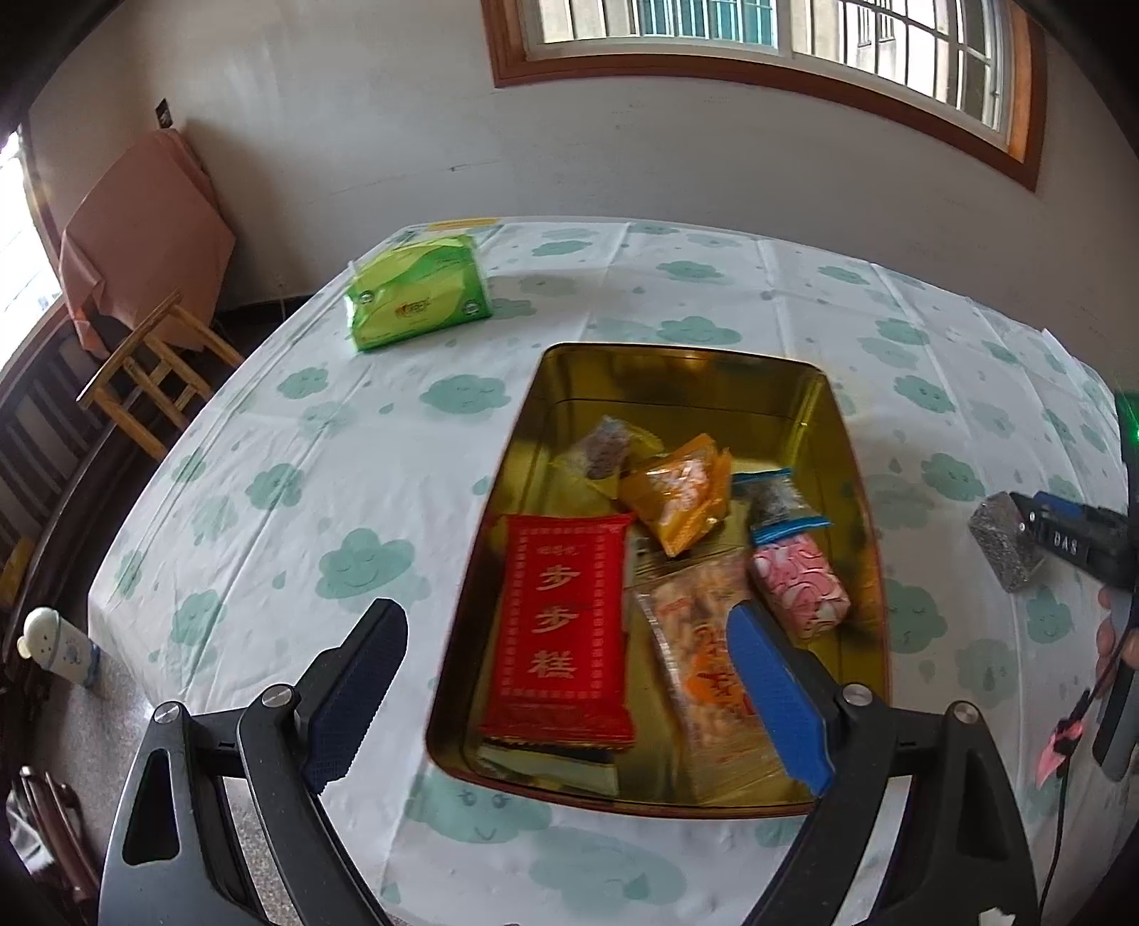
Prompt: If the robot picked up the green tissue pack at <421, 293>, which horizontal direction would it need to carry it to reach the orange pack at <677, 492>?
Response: Right

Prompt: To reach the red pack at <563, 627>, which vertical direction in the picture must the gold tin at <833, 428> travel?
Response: Down

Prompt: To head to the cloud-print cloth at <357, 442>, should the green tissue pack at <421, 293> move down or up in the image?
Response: Down

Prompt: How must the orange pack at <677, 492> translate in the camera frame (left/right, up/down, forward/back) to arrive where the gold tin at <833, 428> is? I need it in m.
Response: Right: 0.093 m / up: 0.035 m / back: 0.002 m

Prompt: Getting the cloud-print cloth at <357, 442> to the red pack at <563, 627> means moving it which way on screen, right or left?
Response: Right

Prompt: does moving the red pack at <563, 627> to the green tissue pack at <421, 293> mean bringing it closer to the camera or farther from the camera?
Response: Farther

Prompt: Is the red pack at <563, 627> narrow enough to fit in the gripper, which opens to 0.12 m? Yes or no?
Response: Yes

